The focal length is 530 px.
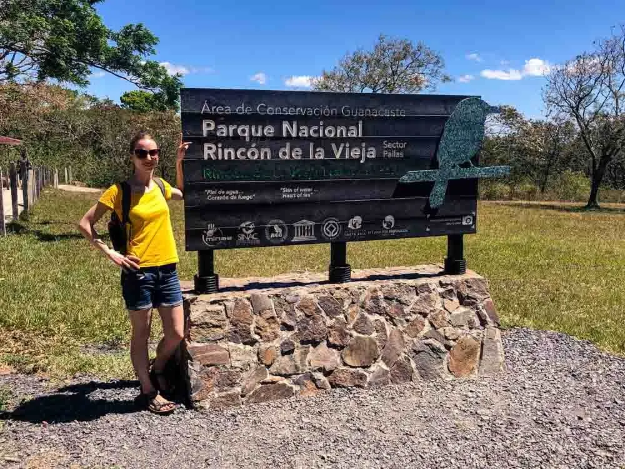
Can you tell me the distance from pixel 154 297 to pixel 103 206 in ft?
2.24

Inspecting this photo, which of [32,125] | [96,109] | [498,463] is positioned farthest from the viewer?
[96,109]

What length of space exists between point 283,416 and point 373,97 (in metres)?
2.52

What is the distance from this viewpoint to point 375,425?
3.61 meters

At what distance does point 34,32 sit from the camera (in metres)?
11.2

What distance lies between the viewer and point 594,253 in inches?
440

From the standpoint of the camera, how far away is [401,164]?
173 inches

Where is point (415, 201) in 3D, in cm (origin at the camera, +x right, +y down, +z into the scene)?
(87, -28, 448)

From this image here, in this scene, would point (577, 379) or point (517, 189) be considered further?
point (517, 189)

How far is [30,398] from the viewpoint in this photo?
3914mm

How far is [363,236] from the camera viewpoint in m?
4.39

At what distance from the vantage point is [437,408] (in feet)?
12.7

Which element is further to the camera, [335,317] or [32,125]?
[32,125]

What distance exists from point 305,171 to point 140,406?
211 centimetres

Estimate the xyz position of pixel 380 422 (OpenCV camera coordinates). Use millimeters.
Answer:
(471, 1292, 3662)

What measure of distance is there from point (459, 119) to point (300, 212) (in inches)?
62.1

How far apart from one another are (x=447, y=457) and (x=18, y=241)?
985 cm

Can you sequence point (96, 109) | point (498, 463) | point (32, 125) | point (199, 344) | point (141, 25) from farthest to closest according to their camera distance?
point (96, 109), point (32, 125), point (141, 25), point (199, 344), point (498, 463)

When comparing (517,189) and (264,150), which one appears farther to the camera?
(517,189)

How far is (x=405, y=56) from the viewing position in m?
32.2

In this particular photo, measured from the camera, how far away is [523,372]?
456 centimetres

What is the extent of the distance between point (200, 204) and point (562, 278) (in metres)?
6.82

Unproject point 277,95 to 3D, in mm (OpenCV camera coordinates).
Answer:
(-261, -1047, 4008)
